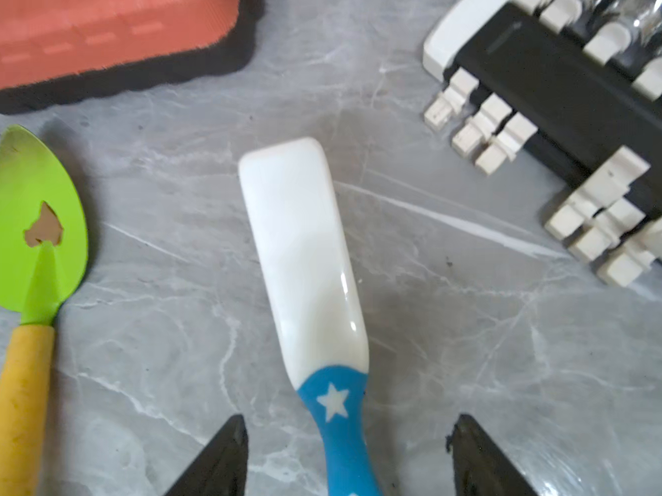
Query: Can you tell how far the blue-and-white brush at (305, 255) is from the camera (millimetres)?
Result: Approx. 128 mm
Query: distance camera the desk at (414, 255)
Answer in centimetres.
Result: Approx. 16.1 cm
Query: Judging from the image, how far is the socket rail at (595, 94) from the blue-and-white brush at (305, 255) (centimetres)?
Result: Approx. 14.0 cm
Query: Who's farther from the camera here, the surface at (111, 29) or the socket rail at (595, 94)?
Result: The surface at (111, 29)
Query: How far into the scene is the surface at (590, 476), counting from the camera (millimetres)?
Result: Approx. 128 mm
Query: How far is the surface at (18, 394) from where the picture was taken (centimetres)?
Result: Approx. 16.5 cm
